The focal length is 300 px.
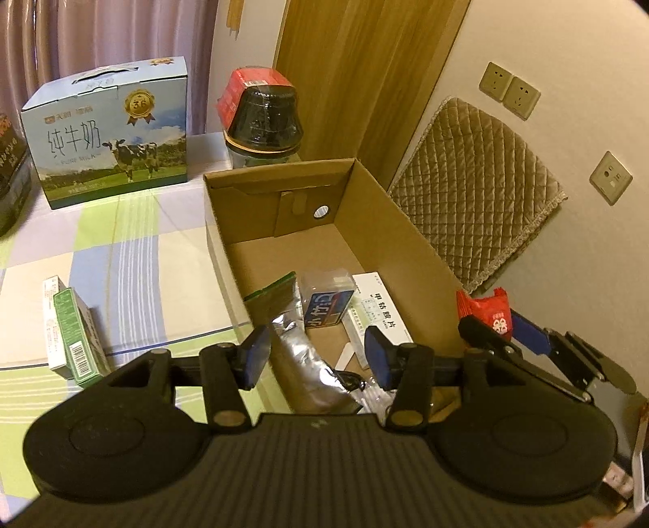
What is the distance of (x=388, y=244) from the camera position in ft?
1.28

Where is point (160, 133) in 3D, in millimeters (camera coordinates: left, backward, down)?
(247, -388, -196)

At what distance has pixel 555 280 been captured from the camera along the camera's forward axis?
59.3 centimetres

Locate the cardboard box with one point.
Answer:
[406, 248]

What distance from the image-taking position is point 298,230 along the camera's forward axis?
468mm

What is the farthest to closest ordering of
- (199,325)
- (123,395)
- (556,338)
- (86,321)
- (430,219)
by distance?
1. (430,219)
2. (199,325)
3. (86,321)
4. (556,338)
5. (123,395)

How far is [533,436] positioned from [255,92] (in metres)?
0.47

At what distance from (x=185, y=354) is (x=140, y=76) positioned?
1.252 ft

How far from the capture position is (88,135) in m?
0.32

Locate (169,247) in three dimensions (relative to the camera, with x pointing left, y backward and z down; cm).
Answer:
(21.9, -40.1, -2.2)

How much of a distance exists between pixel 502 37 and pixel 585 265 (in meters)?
0.58

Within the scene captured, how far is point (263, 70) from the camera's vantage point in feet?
1.50

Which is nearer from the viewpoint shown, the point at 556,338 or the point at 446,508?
the point at 446,508

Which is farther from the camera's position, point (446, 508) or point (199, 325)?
point (199, 325)

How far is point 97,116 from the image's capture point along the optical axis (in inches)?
12.23

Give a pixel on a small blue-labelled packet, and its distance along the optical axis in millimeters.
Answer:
(329, 309), 346 millimeters

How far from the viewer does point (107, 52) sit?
2.540 ft

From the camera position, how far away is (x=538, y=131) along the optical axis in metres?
0.53

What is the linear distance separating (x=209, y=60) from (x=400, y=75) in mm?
880
